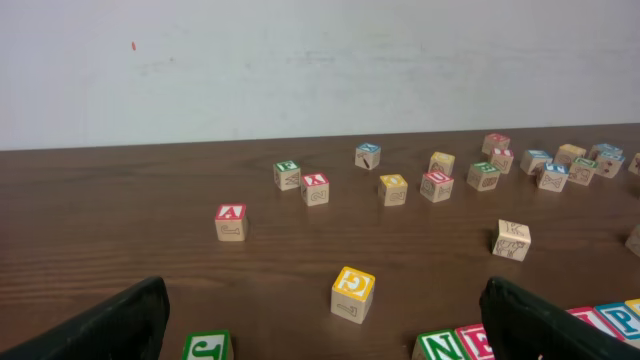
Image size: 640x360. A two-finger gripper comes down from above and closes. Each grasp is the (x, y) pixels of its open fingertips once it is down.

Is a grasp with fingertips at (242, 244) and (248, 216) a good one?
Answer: Yes

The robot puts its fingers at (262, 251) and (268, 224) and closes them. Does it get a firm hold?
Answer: No

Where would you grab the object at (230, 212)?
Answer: [[211, 229], [257, 230]]

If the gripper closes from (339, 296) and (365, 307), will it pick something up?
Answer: No

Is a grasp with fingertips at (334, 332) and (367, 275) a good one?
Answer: Yes

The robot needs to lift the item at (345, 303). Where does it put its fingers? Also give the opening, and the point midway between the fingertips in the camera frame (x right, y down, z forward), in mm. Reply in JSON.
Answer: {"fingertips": [[325, 290], [381, 313]], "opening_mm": 53, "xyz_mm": [27, 108, 290]}

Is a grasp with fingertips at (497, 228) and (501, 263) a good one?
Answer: Yes

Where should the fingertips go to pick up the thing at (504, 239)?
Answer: [[481, 228], [541, 266]]

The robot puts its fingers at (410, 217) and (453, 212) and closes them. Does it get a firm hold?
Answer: No

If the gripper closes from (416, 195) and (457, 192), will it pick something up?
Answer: Yes

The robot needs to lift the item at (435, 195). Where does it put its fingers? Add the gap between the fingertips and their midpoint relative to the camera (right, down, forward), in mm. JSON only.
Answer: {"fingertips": [[413, 187], [457, 196]], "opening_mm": 60, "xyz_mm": [156, 16, 448]}

